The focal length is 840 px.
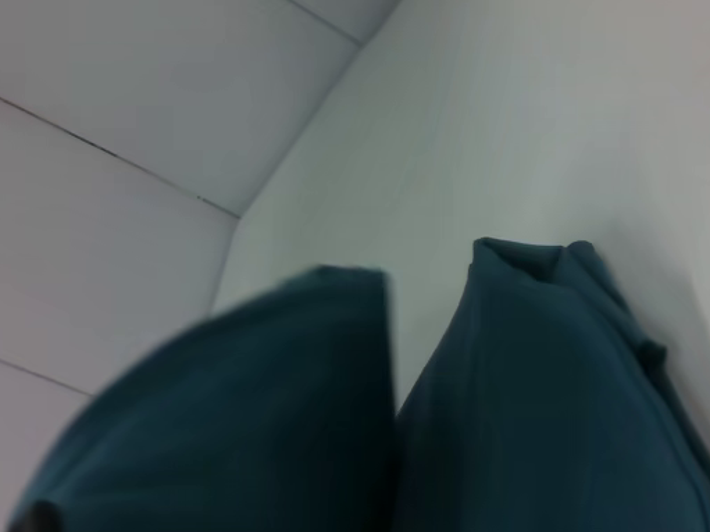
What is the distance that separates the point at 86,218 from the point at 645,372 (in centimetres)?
99.5

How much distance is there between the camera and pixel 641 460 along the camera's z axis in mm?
313

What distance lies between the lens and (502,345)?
1.284 feet

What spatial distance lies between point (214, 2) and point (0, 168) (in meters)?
0.384

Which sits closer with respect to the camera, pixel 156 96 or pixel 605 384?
pixel 605 384

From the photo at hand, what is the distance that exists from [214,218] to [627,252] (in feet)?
3.212

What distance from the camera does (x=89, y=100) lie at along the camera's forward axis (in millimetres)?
1165

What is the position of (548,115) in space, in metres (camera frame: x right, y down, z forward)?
(0.120, -0.093, 0.525)

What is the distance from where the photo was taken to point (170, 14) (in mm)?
1061

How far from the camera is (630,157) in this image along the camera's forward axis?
1.383 feet

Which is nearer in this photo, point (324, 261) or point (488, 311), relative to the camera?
point (488, 311)

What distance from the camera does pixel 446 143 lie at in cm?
66.3

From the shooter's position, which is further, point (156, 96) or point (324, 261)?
point (156, 96)

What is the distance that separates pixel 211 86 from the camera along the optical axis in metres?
1.139

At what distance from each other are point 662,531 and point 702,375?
0.059 metres

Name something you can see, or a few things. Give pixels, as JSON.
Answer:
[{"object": "shirt", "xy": [559, 428]}]

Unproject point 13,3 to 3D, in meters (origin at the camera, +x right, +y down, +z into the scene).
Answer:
(-0.428, -0.329, 1.059)

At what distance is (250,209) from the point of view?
1290 millimetres
